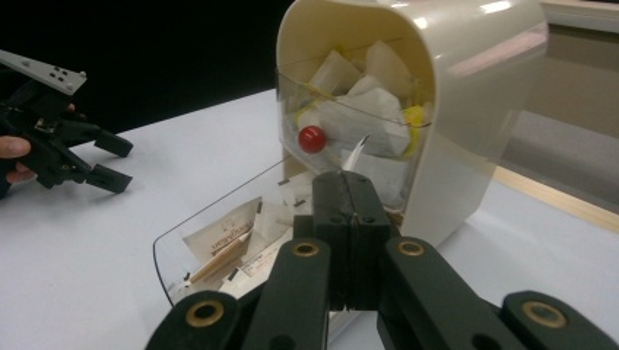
1. How far are the box at pixel <466, 88> and the red knob at pixel <311, 137> from each other? Measure in m. Just the number.
0.086
2. For this image, determine the depth of the red knob at pixel <311, 137>. Measure in m. Just the number.
0.189
3. Any idea how wide the red knob at pixel <311, 137> is? Measure in m. Just the number.
0.017
